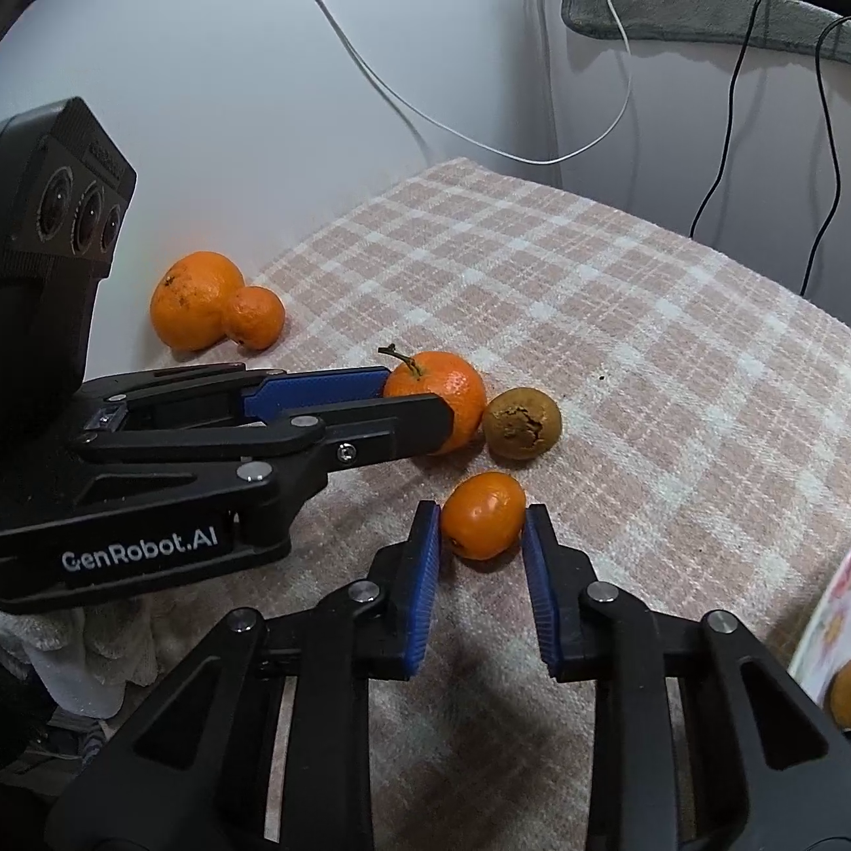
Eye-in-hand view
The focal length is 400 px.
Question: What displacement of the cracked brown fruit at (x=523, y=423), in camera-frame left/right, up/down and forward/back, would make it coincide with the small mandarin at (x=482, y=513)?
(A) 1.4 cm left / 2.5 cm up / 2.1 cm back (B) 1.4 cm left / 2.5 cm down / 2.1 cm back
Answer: (B)

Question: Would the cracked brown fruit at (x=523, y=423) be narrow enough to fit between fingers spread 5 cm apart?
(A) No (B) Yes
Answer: (B)

